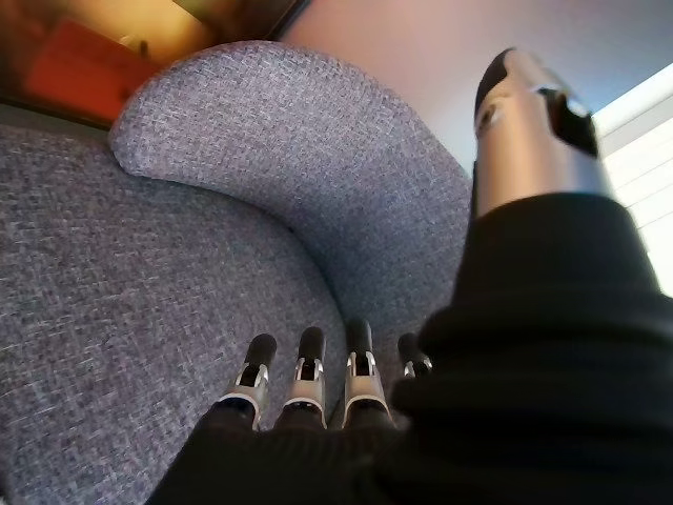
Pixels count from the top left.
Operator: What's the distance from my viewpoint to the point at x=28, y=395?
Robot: The camera is 0.276 meters from the point at x=28, y=395.
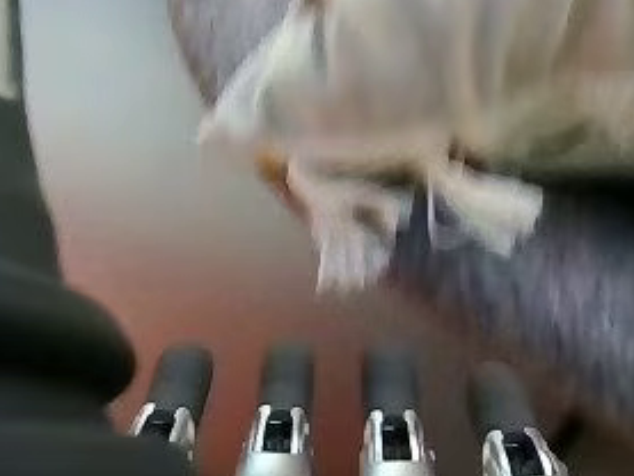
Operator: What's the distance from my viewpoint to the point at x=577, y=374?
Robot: The camera is 0.292 meters from the point at x=577, y=374.
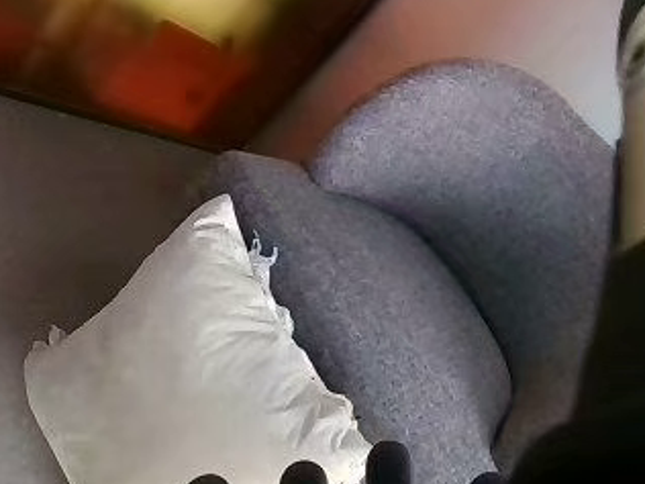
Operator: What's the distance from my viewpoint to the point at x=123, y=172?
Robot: The camera is 1.344 meters from the point at x=123, y=172.
